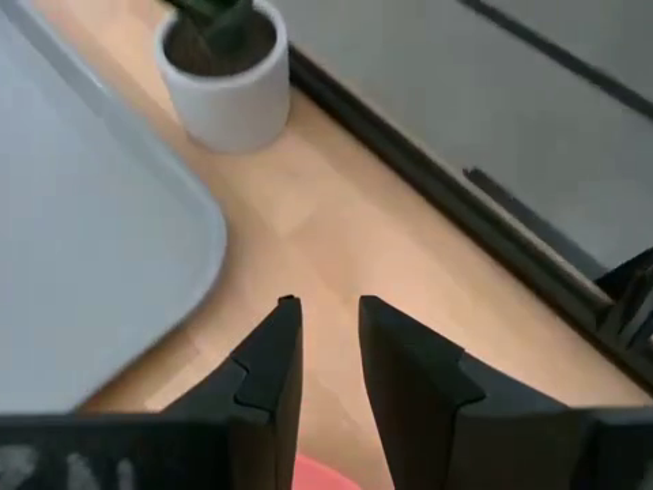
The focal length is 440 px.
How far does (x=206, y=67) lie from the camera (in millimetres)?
299

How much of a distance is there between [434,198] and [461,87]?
0.159m

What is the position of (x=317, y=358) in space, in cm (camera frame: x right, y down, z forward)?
(-0.6, 7.4, 28.7)

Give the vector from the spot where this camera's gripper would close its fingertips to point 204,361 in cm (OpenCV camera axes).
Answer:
(-8.2, 5.7, 17.2)

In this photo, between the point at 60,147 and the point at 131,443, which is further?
the point at 60,147

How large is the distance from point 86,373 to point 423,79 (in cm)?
37.8

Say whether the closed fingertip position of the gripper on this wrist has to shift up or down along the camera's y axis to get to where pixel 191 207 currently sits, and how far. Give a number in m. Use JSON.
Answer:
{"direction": "up", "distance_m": 0.047}

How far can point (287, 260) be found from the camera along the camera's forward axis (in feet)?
1.031

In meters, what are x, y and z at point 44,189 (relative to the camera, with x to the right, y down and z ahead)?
(-0.220, -0.043, 0.326)

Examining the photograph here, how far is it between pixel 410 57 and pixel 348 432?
13.75 inches

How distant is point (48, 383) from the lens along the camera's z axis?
0.268 meters

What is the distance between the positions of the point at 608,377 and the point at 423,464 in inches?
10.82

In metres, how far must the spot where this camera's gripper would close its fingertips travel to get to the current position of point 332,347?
0.187

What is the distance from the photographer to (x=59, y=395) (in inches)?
10.41

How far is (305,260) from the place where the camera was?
1.034 ft

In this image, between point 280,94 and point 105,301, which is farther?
point 280,94

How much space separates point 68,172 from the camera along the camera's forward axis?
1.094 feet

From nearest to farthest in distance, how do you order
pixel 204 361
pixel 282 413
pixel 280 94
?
pixel 282 413
pixel 204 361
pixel 280 94

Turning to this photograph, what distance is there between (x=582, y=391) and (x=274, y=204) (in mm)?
239

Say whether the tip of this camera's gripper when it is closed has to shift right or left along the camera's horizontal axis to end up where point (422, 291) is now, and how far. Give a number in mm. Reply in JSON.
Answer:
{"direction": "right", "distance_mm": 63}

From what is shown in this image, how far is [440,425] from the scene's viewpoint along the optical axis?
0.069 m

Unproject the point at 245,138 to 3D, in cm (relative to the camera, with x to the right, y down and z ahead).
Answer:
(-6.3, -8.3, 33.9)

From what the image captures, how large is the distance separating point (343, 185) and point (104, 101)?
21.0 centimetres

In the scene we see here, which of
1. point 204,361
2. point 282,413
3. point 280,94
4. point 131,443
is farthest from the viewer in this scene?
point 280,94

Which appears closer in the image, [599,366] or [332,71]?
[599,366]

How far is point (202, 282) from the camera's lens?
11.18 inches

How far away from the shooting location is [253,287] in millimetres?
305
